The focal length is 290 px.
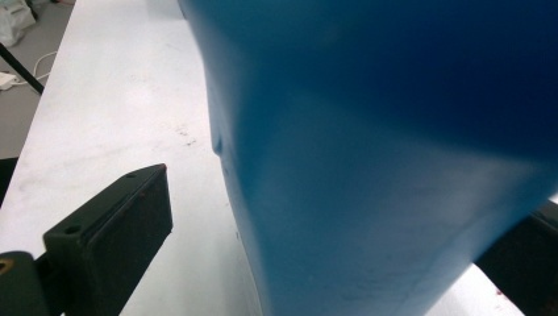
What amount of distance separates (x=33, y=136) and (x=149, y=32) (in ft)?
0.60

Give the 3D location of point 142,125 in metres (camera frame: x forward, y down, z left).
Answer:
(0.234, -0.027, 0.111)

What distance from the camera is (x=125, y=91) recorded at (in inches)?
10.43

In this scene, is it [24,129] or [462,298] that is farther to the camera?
[24,129]

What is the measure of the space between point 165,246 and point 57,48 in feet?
6.38

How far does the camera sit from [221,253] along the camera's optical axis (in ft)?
0.54

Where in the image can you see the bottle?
(369, 132)

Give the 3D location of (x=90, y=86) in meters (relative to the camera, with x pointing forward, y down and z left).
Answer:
(0.269, -0.069, 0.178)

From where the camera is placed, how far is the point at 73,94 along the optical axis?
0.26 meters

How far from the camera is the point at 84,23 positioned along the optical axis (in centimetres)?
35.5

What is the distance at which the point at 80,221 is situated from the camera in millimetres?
60

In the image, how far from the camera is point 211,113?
9.81 inches

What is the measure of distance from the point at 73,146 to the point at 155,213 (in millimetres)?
183

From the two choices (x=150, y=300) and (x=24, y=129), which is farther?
(x=24, y=129)

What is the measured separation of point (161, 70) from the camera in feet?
0.95

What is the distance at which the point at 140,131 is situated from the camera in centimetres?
23.0

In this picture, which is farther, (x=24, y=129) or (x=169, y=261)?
(x=24, y=129)

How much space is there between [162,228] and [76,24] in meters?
0.39
